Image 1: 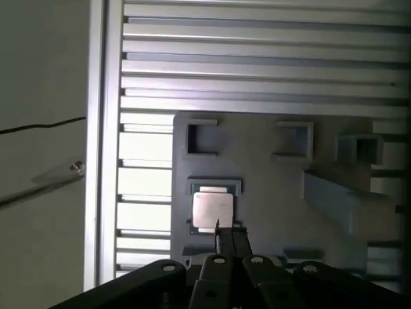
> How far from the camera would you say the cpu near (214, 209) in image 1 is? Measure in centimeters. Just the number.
32.7
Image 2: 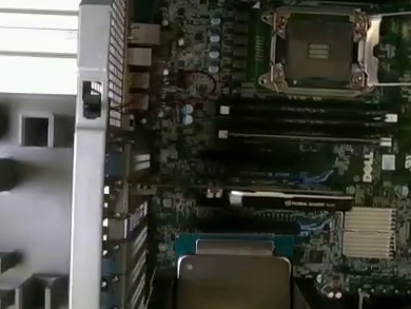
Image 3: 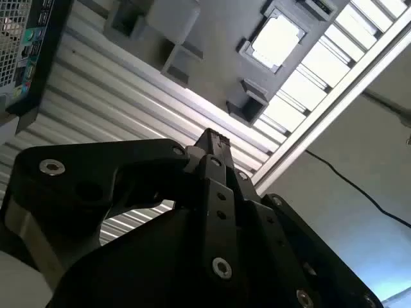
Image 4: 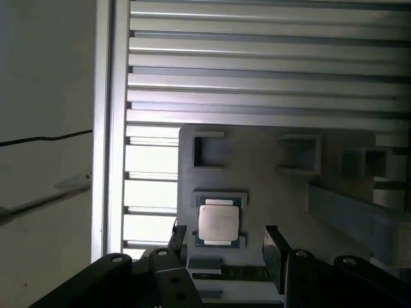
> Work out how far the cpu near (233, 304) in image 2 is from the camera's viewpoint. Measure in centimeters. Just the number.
15.5
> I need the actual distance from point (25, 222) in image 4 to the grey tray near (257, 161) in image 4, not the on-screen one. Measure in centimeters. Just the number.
126.6
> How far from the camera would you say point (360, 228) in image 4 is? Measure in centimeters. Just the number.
17.3
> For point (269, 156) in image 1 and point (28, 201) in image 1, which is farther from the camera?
point (28, 201) in image 1
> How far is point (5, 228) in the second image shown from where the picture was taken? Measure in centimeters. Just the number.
38.6
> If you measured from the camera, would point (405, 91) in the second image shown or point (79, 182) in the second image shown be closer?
point (79, 182) in the second image shown
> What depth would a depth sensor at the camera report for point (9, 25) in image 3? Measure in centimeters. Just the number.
21.9
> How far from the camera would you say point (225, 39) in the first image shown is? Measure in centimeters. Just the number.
33.7
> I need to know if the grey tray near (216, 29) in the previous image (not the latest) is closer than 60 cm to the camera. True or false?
True.
